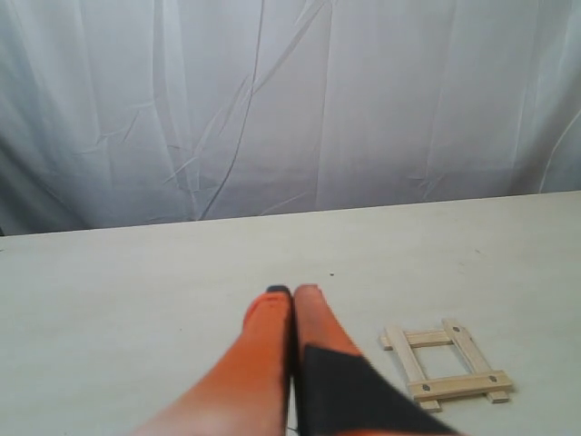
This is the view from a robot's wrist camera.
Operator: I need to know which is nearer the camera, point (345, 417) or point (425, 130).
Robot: point (345, 417)
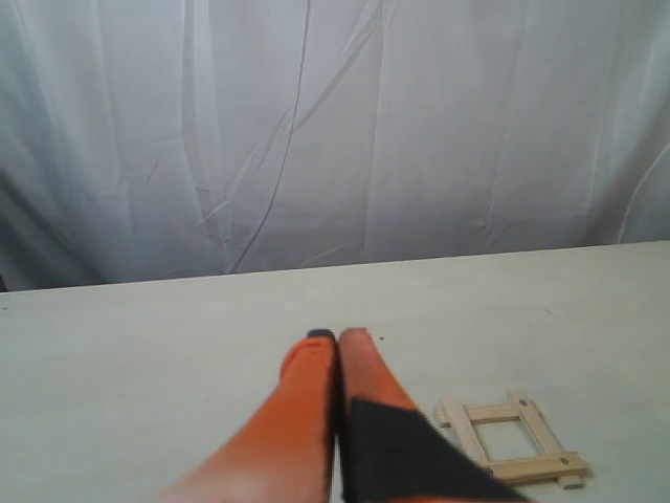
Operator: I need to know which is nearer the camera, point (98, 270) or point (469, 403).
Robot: point (469, 403)
